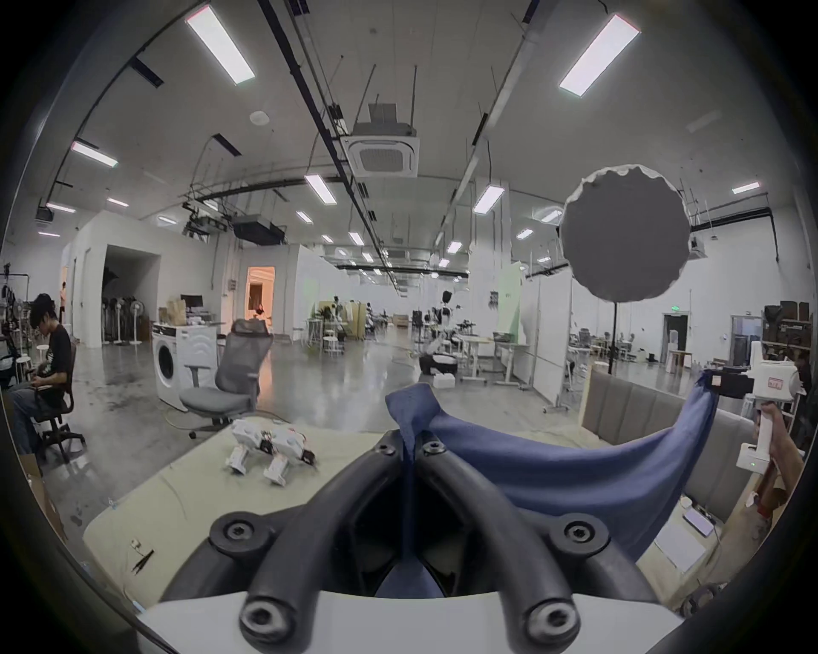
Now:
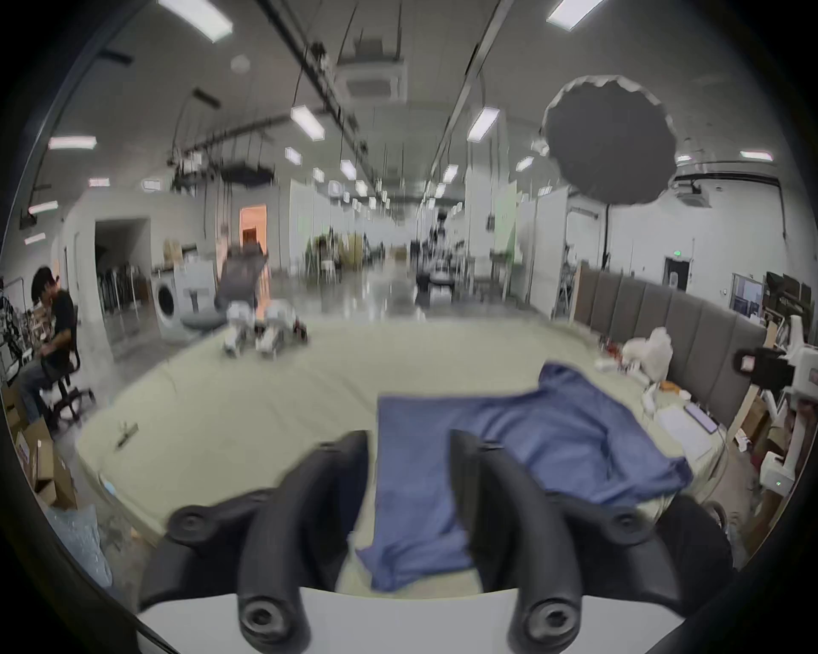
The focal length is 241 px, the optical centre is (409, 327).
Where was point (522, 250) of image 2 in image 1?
[525, 332]
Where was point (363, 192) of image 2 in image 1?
[369, 258]
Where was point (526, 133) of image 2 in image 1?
[527, 202]
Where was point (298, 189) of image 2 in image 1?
[306, 253]
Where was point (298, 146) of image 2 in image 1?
[309, 210]
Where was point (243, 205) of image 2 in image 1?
[252, 264]
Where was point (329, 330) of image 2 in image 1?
[338, 453]
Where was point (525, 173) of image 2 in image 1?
[525, 242]
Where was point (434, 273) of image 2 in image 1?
[437, 355]
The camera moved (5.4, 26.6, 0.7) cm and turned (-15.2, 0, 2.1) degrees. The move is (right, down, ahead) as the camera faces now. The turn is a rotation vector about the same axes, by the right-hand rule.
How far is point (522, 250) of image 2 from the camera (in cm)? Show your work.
Match in image 1: (525, 332)
Lens distortion: too large to triangulate
Depth ~ 377.7 cm
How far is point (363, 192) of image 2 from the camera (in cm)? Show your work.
Match in image 1: (369, 258)
Lens distortion: too large to triangulate
Depth ~ 692.0 cm
